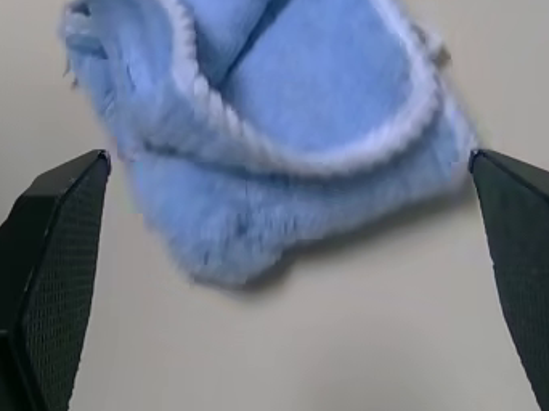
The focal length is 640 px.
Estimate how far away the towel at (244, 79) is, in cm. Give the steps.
True span ≈ 13.2 cm
Endpoints: (114, 143), (398, 6)
Apparent span = √((398 − 114)² + (143 − 6)²) = 315 px
Distance = focal length × true span ÷ apparent span = 640 × 13.2 ÷ 315 = 26.8 cm
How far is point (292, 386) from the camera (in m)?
0.22
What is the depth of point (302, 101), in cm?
25.4
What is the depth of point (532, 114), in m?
0.24
